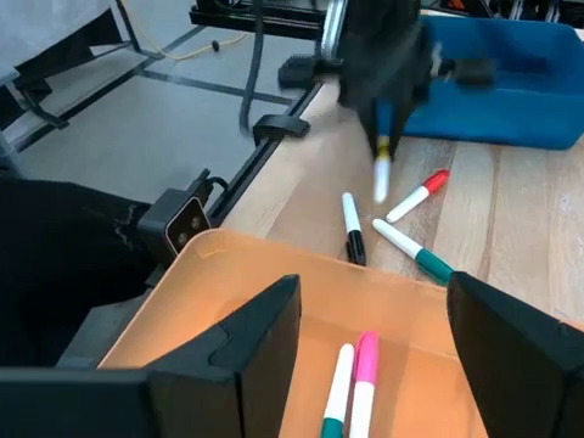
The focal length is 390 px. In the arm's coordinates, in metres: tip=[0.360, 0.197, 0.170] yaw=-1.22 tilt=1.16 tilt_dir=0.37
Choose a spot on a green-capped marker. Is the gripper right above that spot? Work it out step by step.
Green-capped marker: pixel (340, 391)
Where the gripper would land: below the picture
Offset right in the picture: about -0.012 m
Offset up in the picture: about 0.037 m
Picture right, in the arm's axes = (cos(yaw), sin(yaw)) = (cos(-1.22), sin(-1.22)) = (0.344, -0.939)
Picture up, in the arm's axes = (-sin(yaw), cos(yaw)) = (0.939, 0.344)
Move = offset right * picture right + offset up * picture up = -0.012 * (0.344, -0.939) + 0.037 * (0.939, 0.344) = (0.031, 0.024) m
New position = tip + move = (0.360, 0.197) + (0.031, 0.024) = (0.391, 0.221) m
Length of the move = sqrt(0.031^2 + 0.024^2) = 0.039 m
Lined up (within 0.02 m)? 0.039 >= 0.02, so no
